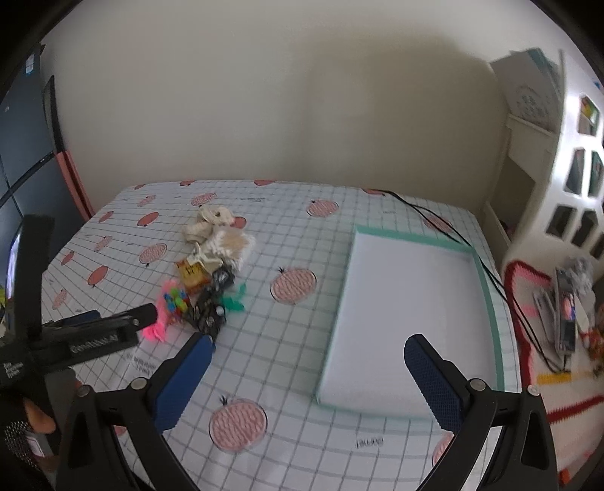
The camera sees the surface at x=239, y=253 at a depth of 36.5 centimetres.
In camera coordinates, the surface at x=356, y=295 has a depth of 32.4 centimetres.
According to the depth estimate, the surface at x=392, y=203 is 49.5 centimetres from the camera.
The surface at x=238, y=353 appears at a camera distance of 27.3 centimetres.
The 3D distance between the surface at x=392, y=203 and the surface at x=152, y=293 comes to 53.0 centimetres.
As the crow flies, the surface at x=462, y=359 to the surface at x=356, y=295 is 17.9 centimetres.
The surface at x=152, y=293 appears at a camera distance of 34.6 centimetres.
